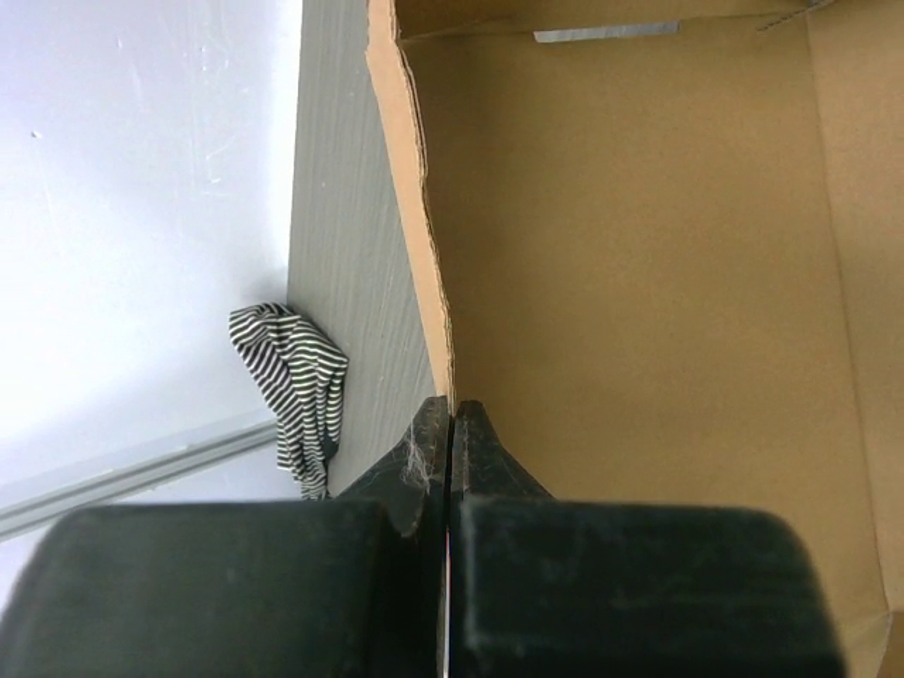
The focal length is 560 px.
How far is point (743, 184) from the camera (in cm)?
22.8
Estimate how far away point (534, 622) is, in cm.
3.0
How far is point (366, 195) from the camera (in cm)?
51.8
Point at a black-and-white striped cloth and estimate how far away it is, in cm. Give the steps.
Location: (297, 366)
Edges: (272, 304), (330, 458)
Size in the image = sqrt((330 - 272)^2 + (458 - 304)^2) = 165 px
True size: about 21.0 cm
Distance from the camera = focal length * true size / size in the image = 560 * 21.0 / 165 = 71.3 cm
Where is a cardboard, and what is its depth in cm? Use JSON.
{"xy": [654, 222], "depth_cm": 21.9}
